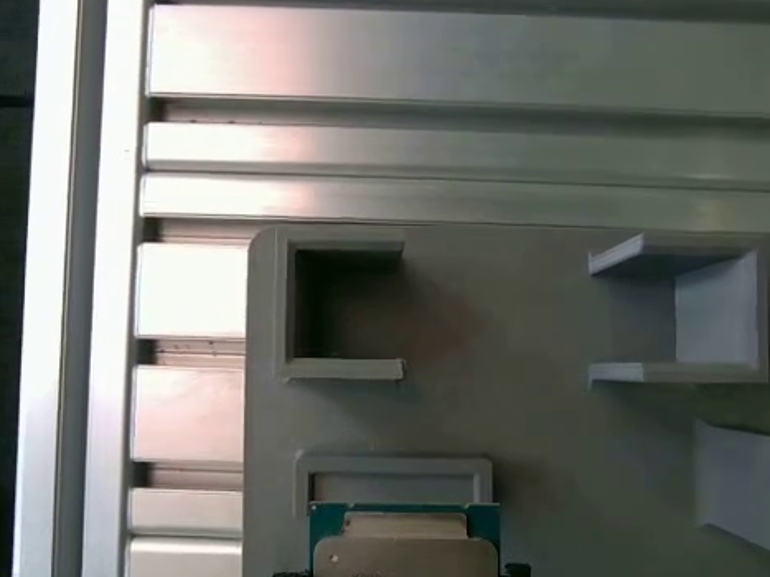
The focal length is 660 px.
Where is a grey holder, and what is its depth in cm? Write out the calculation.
Location: (718, 277)
Edge pixels: (678, 236), (678, 381)
Apparent size = 381 − 236 = 145 px
Real size ≈ 3.7 cm
Depth = focal length × real size / apparent size = 660 × 3.7 / 145 = 16.8 cm
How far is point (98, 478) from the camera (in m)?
0.212
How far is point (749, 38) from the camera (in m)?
0.215
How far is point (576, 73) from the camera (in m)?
0.215
